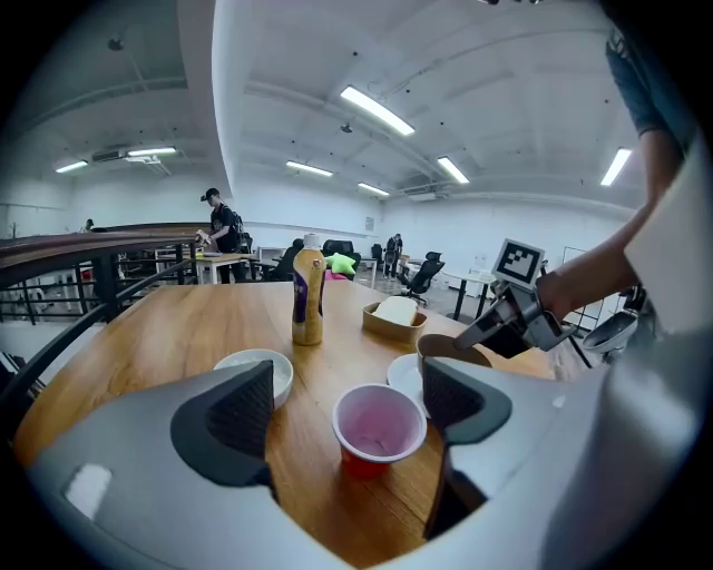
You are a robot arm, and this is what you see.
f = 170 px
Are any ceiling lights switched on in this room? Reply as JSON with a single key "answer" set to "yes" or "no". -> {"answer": "yes"}
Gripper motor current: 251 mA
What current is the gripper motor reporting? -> The gripper motor is reporting 251 mA.
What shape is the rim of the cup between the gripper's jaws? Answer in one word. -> Round
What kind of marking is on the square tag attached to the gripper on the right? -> It has a black-and-white blocky pattern, like a printed fiducial marker.
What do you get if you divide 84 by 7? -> Dividing 84 by 7 gives 12.
Depth estimate for the red cup at pixel (379, 429), please. -> 13.4 cm
Would you say the spot at pixel (282, 376) sits under 50 cm away from the camera? -> Yes
Report the depth value at the spot at pixel (402, 379). -> 24.1 cm
